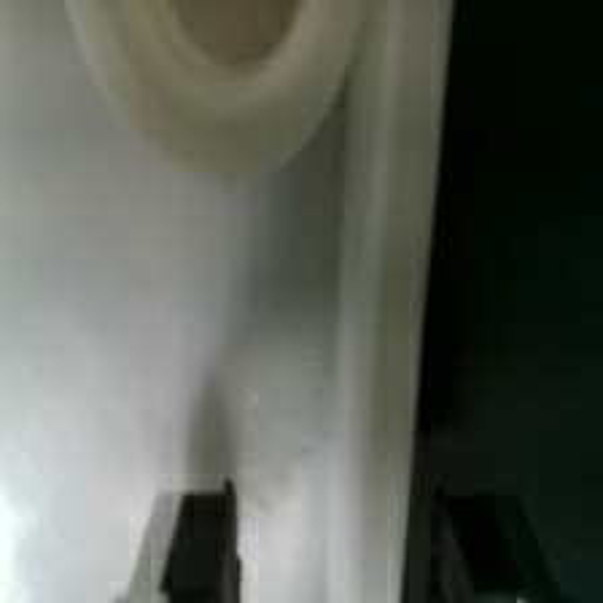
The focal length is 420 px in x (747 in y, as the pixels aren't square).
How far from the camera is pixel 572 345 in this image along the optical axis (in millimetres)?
96

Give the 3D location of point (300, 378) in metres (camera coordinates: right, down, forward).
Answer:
(-0.001, 0.010, 0.090)

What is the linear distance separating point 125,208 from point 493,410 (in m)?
0.078

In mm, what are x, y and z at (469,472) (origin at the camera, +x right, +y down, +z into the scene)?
(34, 21, 89)

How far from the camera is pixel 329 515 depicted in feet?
0.301

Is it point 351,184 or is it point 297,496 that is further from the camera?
point 297,496

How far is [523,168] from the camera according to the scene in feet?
0.281

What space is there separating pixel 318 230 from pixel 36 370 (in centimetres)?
5.7

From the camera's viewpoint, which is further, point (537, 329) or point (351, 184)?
point (537, 329)

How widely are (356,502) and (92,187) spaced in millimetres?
61

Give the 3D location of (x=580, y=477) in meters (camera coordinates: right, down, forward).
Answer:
(0.067, 0.025, 0.104)

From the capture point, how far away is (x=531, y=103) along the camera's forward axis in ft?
0.273

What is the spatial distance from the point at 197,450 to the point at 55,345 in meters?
0.030

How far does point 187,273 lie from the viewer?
0.270 ft

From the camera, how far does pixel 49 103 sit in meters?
0.073

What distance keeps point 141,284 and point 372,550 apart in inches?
2.21

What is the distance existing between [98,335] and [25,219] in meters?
0.017

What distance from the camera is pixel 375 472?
0.282ft

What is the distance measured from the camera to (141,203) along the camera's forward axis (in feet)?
0.258

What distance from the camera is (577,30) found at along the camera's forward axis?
0.081 m
